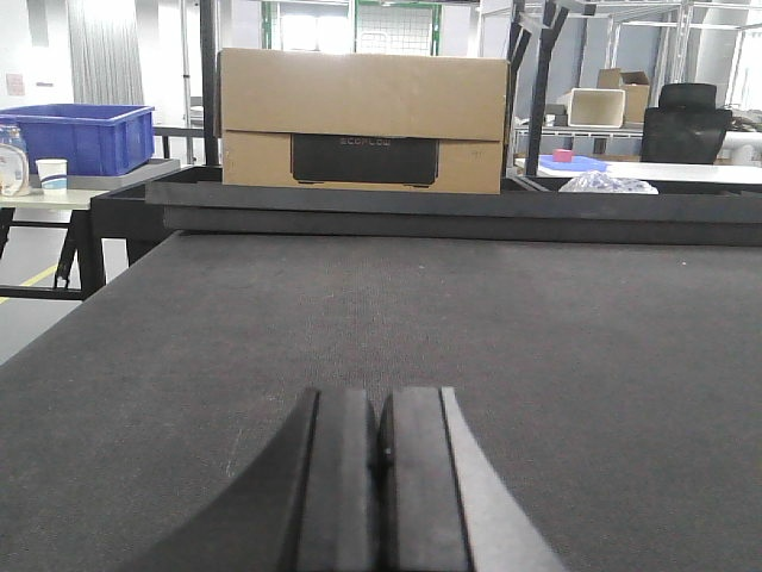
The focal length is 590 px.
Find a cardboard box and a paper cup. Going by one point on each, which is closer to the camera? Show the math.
Cardboard box: pixel (369, 122), depth ≈ 91.0 cm
Paper cup: pixel (51, 169), depth ≈ 131.5 cm
Comparison: 91.0 < 131.5
Closer: cardboard box
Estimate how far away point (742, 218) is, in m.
0.981
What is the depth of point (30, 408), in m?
0.435
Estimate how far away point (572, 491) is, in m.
0.362
